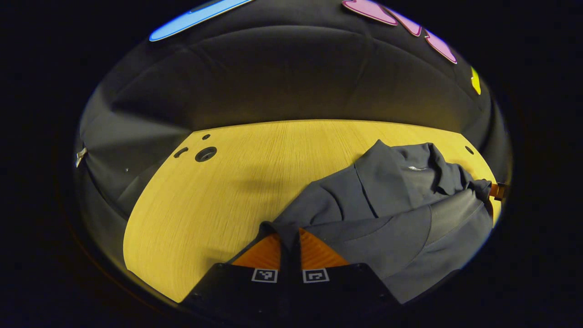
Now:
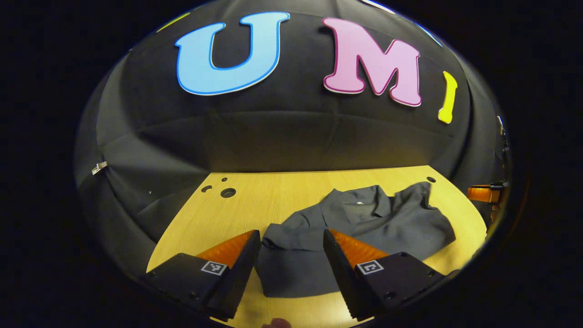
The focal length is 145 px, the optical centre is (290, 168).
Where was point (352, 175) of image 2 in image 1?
[390, 129]
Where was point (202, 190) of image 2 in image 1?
[175, 155]
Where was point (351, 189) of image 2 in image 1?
[397, 145]
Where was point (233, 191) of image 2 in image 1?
[213, 151]
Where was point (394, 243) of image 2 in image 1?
[457, 239]
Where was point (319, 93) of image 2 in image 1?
[338, 11]
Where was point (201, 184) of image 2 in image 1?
[177, 147]
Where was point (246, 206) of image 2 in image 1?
[228, 170]
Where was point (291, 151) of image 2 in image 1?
[302, 84]
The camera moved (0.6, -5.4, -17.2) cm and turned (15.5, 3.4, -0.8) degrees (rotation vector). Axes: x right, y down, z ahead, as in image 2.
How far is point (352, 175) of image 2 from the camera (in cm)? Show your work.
Match in image 1: (390, 129)
Lens distortion: too large to triangulate
Estimated depth ≈ 49.1 cm
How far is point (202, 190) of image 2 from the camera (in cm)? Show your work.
Match in image 1: (175, 155)
Lens distortion: too large to triangulate
Estimated depth ≈ 43.6 cm
